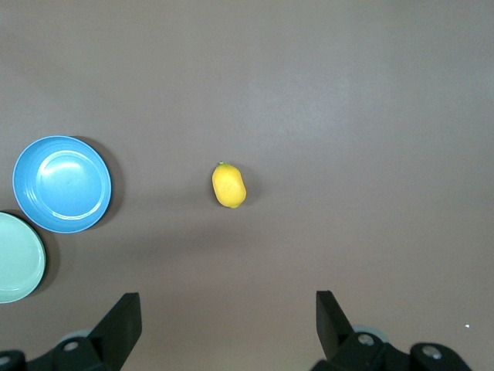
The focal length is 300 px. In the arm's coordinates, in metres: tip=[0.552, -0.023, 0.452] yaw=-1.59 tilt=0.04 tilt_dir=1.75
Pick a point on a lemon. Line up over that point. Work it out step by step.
Lemon: pixel (230, 192)
Where the gripper would land: (249, 188)
Offset right in the picture ≈ -0.034 m
Offset up in the picture ≈ 0.000 m
Picture right, in the arm's axes = (cos(yaw), sin(yaw)) = (cos(-1.59), sin(-1.59)) = (-0.019, -1.000)
Picture up, in the arm's axes = (-sin(yaw), cos(yaw)) = (1.000, -0.019)
Move = offset right × picture right + offset up × picture up = -0.034 × (-0.019, -1.000) + 0.000 × (1.000, -0.019) = (0.001, 0.034) m
Goal = tip + move = (0.552, -0.023) + (0.001, 0.034) = (0.553, 0.011) m
Length of the move = √(0.001² + 0.034²) = 0.034 m
Lined up before the move (within 0.02 m)? 0.034 ≥ 0.02, so no
